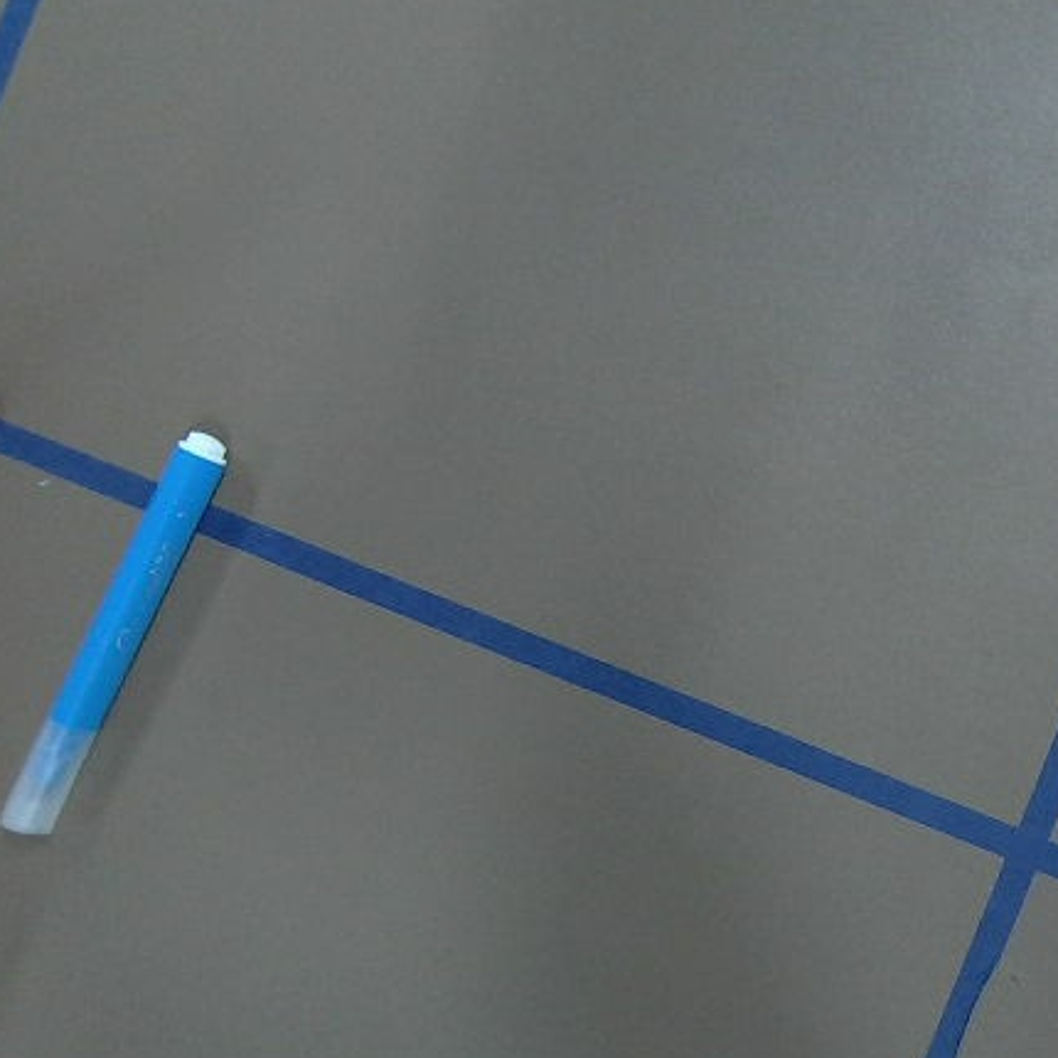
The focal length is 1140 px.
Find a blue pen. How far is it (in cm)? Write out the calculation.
Location: (193, 473)
Endpoints: (20, 832), (212, 435)
Size in the image = √((212 − 20)² + (832 − 435)²) = 441 px
Physical size ≈ 13.5 cm
Depth = focal length × physical size / size in the image = 1140 × 13.5 / 441 = 34.9 cm
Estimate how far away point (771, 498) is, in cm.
35.4
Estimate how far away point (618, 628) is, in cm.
35.5
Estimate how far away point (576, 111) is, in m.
0.359
